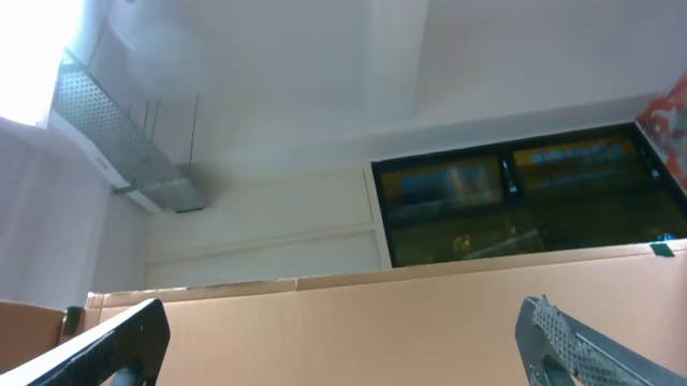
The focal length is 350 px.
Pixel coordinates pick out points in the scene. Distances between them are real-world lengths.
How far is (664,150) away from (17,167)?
4.620 meters

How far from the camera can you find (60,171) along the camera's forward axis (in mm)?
2408

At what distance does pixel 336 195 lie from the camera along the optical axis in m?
2.829

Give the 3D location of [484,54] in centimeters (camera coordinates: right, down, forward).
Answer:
(93.2, -92.8, 229.6)

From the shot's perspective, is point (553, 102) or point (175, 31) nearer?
point (175, 31)

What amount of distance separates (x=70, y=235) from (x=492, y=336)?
255.6cm

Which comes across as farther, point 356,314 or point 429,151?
point 429,151

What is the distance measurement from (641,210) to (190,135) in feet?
11.494

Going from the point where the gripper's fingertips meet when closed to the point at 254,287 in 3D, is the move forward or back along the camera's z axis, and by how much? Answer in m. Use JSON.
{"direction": "forward", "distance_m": 0.792}

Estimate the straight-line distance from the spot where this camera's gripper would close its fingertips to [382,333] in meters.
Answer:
0.802

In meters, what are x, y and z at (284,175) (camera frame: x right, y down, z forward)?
(-0.498, -0.156, 2.930)

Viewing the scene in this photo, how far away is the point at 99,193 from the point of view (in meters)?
2.350

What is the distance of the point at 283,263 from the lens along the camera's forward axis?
260.3cm

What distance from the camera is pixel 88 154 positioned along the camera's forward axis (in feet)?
6.724

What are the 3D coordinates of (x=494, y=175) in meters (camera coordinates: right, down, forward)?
(1.236, -0.153, 2.859)

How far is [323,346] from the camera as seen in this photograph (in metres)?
0.820

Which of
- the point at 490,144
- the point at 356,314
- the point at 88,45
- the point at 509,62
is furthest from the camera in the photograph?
the point at 490,144

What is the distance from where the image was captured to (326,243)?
2.651 meters

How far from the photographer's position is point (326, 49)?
7.368 feet

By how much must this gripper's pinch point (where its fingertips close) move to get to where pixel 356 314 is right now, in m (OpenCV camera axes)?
(0.032, 0.264, 0.760)

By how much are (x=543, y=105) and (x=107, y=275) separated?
133.53 inches

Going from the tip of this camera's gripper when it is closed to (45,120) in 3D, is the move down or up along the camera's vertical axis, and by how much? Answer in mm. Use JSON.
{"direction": "up", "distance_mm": 362}

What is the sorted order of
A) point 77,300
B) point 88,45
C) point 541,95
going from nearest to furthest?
point 88,45, point 77,300, point 541,95

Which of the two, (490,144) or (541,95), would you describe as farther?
(490,144)

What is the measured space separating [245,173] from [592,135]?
9.752 ft

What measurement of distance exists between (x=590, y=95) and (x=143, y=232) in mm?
3651

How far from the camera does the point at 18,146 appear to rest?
7.247ft
